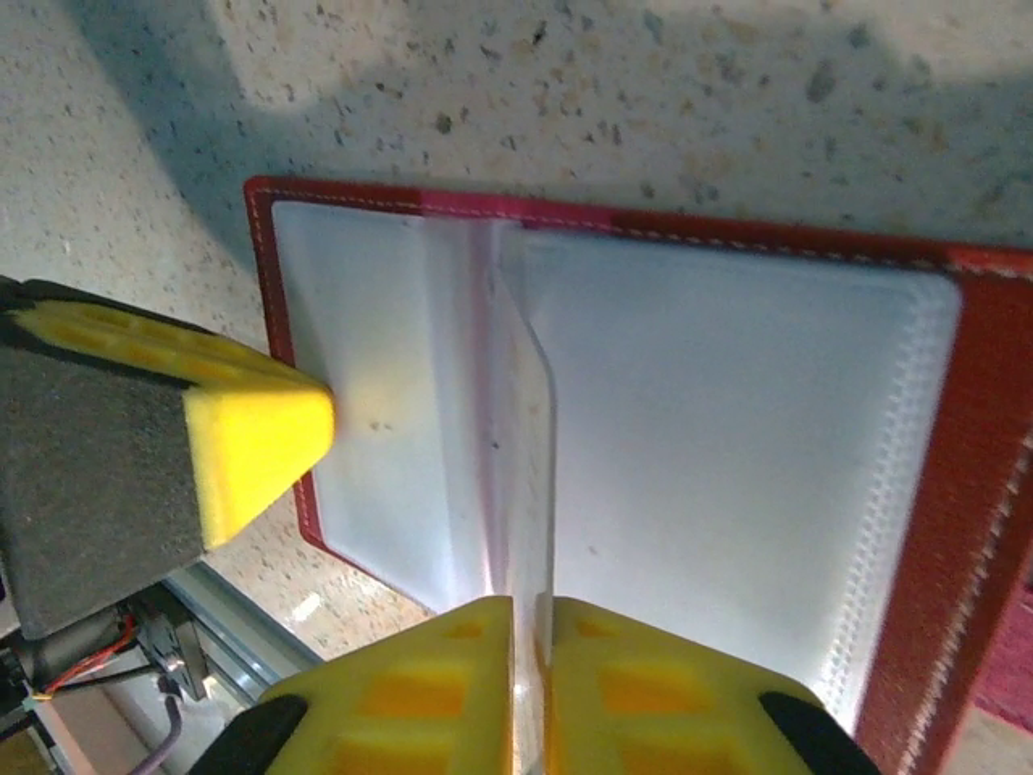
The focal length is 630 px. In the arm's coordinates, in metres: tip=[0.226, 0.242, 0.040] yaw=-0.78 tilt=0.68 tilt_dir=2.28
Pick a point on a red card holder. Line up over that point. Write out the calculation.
Red card holder: pixel (966, 556)
Spot straight below the gripper: (624, 538)
Gap right in the picture: about 0.047 m
Gap up in the picture: about 0.017 m (measured parallel to the ground, though from here the point appears below the landing spot)
Picture right, in the arm's axes = (cos(yaw), sin(yaw)) = (cos(-0.78), sin(-0.78)) = (0.711, -0.703)
Picture up, in the arm's axes = (-sin(yaw), cos(yaw)) = (0.703, 0.711)
Move = gap right * picture right + gap up * picture up = 0.047 * (0.711, -0.703) + 0.017 * (0.703, 0.711) = (0.045, -0.021) m
Target = tip + move = (0.226, 0.242) + (0.045, -0.021) = (0.271, 0.221) m
Length of the move = sqrt(0.045^2 + (-0.021)^2) = 0.050 m
Lined up before moving (within 0.02 m)? 0.050 >= 0.02, so no
